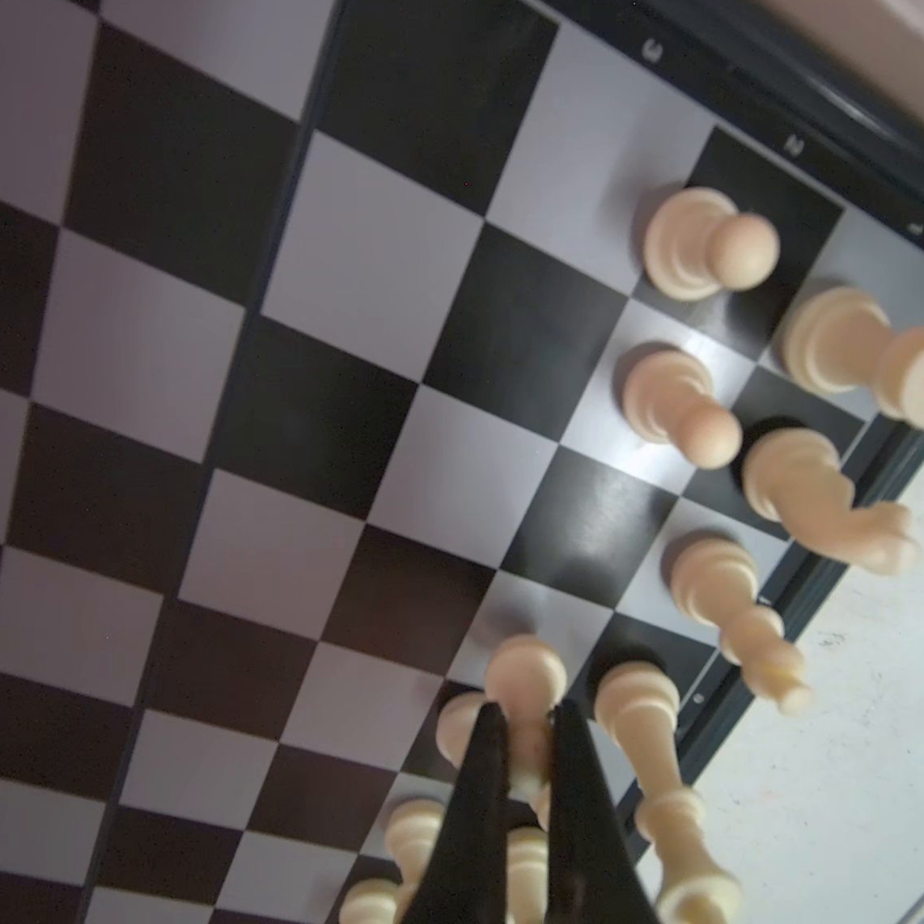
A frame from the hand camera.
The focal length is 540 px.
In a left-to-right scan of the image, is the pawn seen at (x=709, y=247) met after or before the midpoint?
After.
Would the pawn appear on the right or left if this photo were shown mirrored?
Left.
